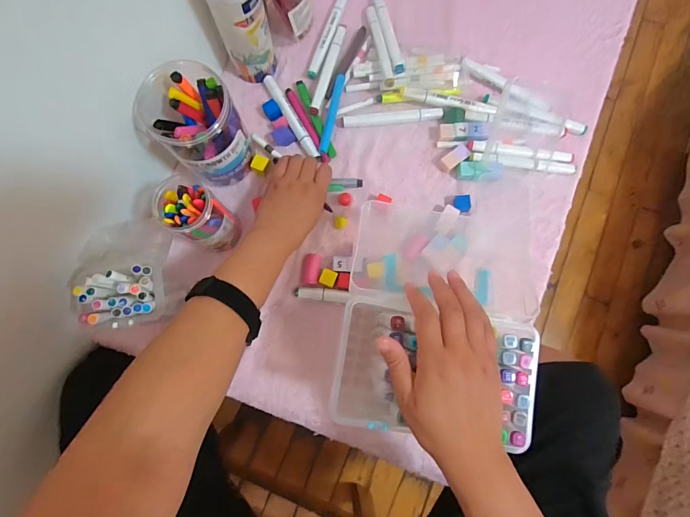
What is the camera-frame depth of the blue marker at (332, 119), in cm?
52.6
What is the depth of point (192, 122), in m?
0.415
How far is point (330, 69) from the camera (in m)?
0.523
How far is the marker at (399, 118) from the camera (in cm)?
52.4
